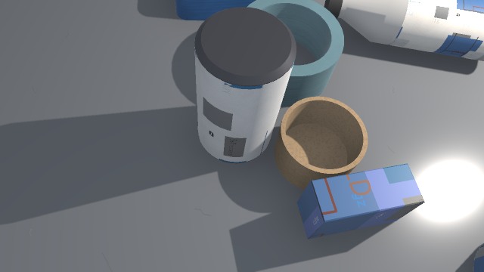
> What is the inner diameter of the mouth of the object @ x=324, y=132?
approximately 6.4 cm
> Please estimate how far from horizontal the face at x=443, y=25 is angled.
approximately 54 deg
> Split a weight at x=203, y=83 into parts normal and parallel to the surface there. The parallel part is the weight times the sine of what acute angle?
approximately 90 deg
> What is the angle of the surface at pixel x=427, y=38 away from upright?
approximately 7 deg
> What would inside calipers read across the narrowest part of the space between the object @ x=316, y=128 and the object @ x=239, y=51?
approximately 0.5 cm
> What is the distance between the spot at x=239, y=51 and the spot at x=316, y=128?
approximately 14.2 cm
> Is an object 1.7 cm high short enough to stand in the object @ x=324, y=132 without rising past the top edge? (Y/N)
Y
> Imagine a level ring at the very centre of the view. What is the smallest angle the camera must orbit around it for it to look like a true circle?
approximately 29 deg
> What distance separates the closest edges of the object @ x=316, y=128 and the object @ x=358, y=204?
approximately 0.5 cm
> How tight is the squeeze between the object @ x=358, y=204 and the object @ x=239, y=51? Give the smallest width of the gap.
approximately 5.1 cm
